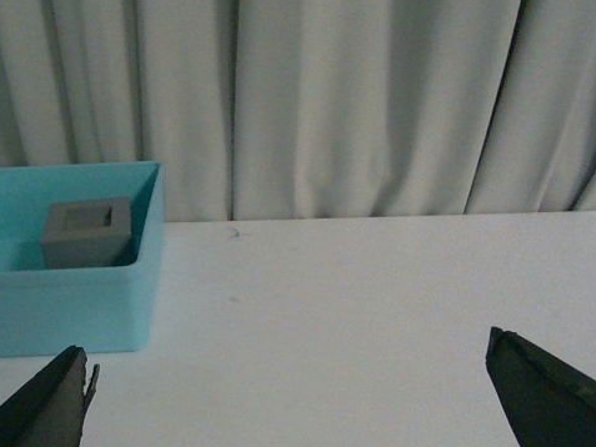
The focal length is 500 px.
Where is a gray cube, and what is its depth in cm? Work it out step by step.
Location: (86, 232)
Opposite edges: (42, 237), (130, 230)
Size in the image = sqrt((130 - 42)^2 + (237 - 230)^2) = 88 px
Actual size ≈ 8.7 cm
Distance from the camera = focal length * actual size / size in the image = 500 * 8.7 / 88 = 49.4 cm
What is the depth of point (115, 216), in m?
0.53
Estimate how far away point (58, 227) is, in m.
0.51
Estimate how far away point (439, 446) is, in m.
0.38
